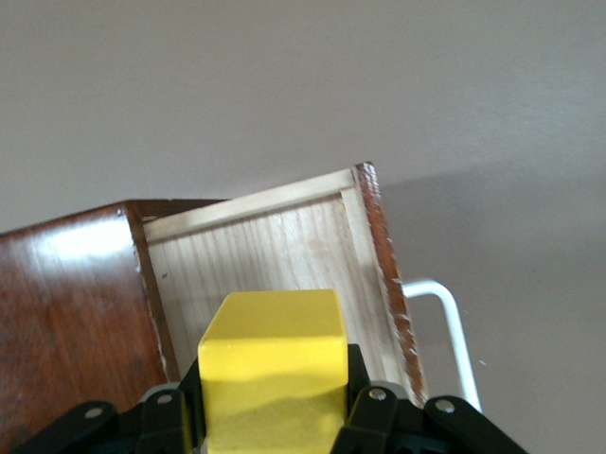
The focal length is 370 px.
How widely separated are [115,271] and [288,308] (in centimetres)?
10.2

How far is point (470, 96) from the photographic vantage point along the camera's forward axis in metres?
0.353

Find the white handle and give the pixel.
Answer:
(451, 327)

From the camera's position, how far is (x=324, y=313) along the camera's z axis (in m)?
0.144

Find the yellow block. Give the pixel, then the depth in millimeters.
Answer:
(272, 363), 122 millimeters

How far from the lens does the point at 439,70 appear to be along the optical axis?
355 millimetres

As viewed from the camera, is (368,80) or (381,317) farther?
(368,80)

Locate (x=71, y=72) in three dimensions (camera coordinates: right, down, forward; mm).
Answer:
(-270, -181, 419)

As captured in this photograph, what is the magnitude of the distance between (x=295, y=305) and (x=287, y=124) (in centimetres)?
26.9

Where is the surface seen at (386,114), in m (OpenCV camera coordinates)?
(0.082, -0.114, 0.367)

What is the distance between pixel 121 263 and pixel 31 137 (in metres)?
0.359

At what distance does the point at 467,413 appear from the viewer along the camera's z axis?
0.102 metres

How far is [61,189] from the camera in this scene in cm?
43.2

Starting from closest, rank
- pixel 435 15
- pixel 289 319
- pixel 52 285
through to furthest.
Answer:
pixel 289 319 → pixel 52 285 → pixel 435 15

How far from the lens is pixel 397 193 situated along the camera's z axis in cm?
37.1

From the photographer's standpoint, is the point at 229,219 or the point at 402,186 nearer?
the point at 229,219

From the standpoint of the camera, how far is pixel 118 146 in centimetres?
41.6

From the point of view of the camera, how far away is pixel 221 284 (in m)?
0.222

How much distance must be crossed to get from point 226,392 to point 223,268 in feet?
0.349
